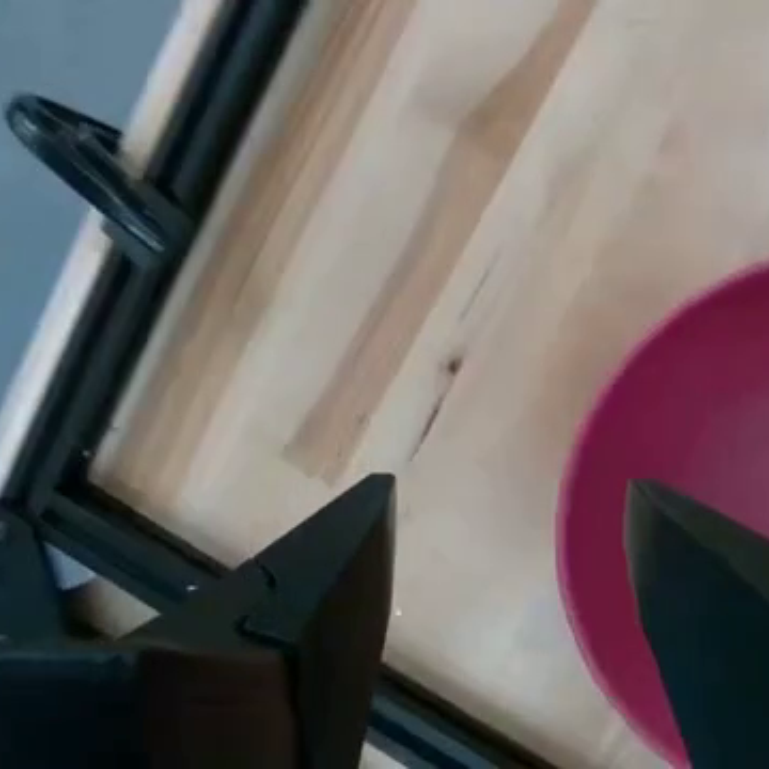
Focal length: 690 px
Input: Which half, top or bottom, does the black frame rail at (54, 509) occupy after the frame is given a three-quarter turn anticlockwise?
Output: top
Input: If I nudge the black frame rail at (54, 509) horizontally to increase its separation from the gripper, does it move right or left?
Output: left
